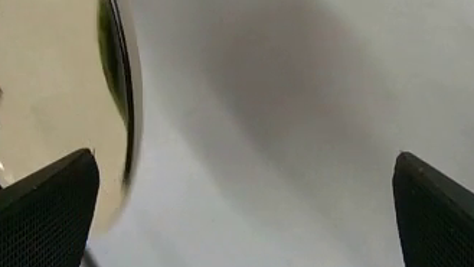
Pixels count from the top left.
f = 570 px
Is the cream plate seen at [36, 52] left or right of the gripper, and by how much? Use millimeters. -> 86 millimeters left
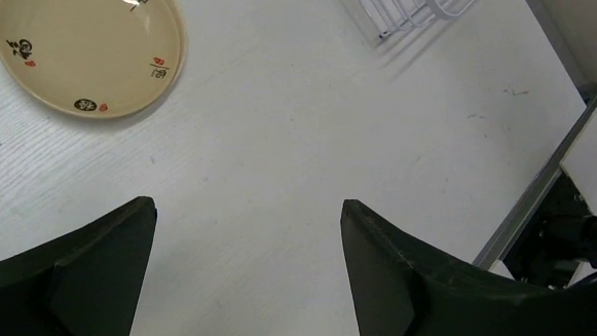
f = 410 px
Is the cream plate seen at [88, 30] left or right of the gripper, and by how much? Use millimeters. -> 155 millimeters left
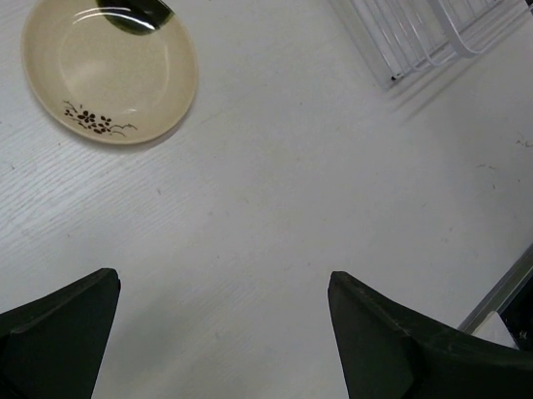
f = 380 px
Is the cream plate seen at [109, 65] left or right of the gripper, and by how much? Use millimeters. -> 114 millimeters left
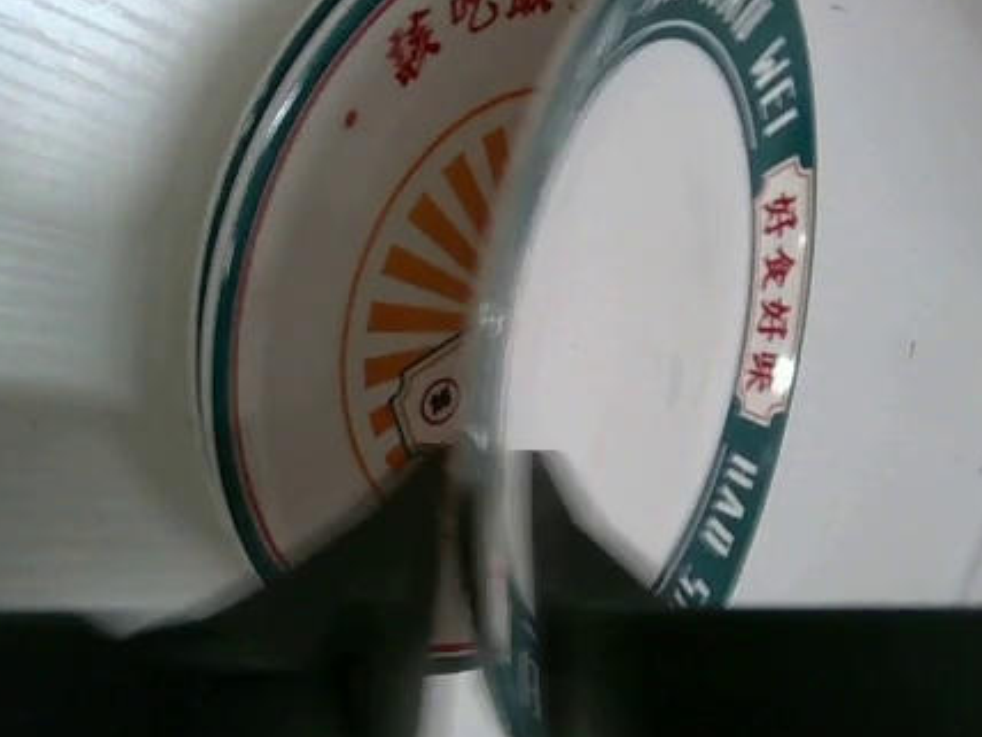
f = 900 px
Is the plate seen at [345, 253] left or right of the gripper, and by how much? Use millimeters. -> 28 millimeters left
